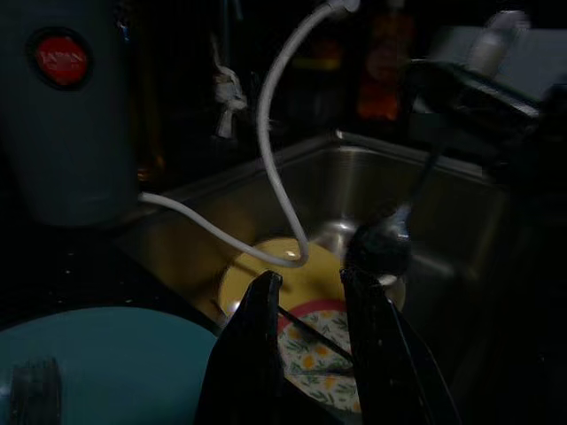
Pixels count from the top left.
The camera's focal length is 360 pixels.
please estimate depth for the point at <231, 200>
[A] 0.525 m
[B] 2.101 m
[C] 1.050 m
[A] 0.525 m
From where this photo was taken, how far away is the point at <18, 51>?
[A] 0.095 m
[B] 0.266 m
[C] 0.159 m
[B] 0.266 m
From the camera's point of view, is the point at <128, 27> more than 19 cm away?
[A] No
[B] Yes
[B] Yes
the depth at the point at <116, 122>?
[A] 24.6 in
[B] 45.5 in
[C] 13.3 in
[C] 13.3 in
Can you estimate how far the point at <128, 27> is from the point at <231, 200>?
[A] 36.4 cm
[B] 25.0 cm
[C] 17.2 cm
[B] 25.0 cm
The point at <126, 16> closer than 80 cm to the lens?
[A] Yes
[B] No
[A] Yes
